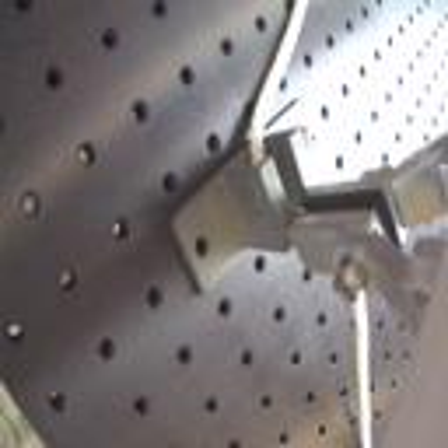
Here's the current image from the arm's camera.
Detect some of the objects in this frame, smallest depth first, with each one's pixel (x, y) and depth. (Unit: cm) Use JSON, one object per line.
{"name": "perforated metal panel", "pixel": [113, 113], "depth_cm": 13.2}
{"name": "metal bracket", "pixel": [243, 208], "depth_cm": 15.5}
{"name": "white cord", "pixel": [288, 47], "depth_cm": 17.8}

